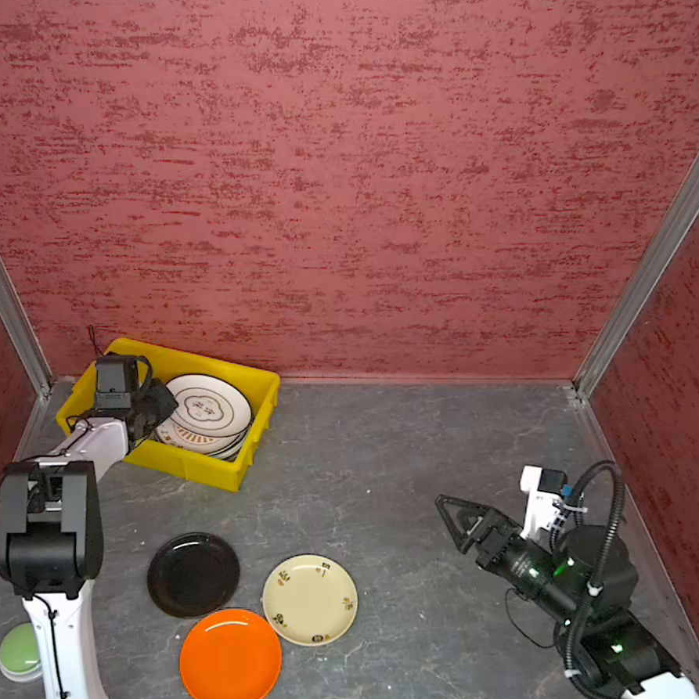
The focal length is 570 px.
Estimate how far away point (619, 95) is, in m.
0.844
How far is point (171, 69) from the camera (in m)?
0.804
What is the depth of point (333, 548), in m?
0.985
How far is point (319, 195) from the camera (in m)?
0.950
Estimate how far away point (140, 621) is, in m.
0.898
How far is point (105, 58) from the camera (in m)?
0.799
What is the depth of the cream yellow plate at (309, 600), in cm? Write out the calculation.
Edges: (309, 553), (309, 647)
Actual span ≈ 15.1 cm
Span in pixels = 647 − 553 = 94 px
Distance from the camera = focal length × actual span / span in pixels = 570 × 15.1 / 94 = 91.6 cm
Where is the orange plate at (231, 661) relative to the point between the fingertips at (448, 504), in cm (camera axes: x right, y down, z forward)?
-29.9, 24.5, 9.0
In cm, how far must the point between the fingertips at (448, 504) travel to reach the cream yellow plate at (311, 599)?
29.5
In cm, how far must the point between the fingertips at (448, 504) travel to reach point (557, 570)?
17.6
